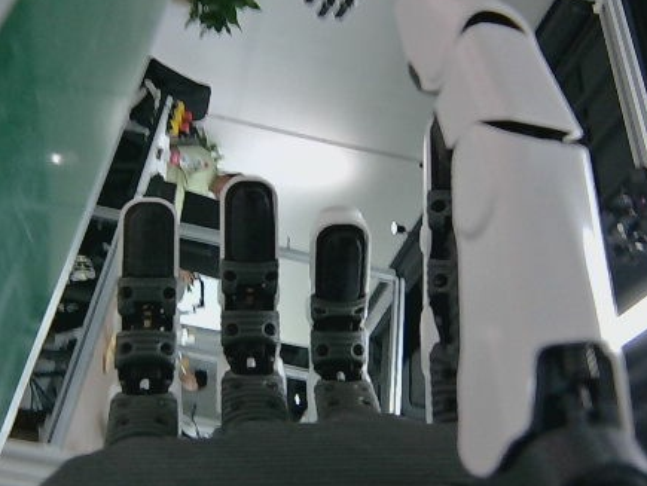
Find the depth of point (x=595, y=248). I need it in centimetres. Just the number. 9.1
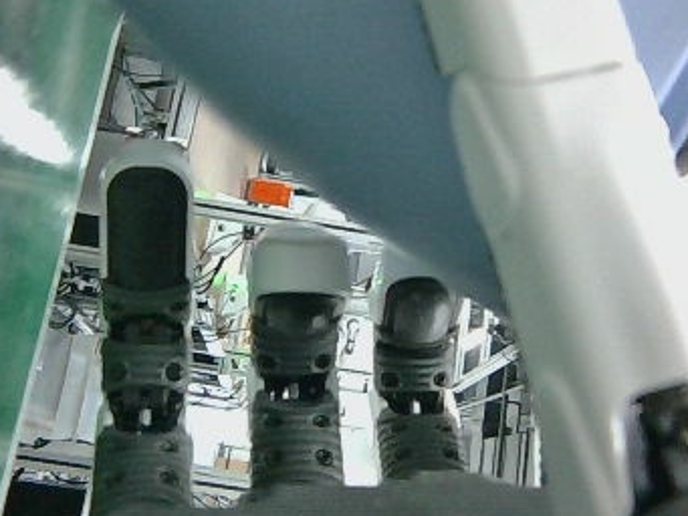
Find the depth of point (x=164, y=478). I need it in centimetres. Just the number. 17.9
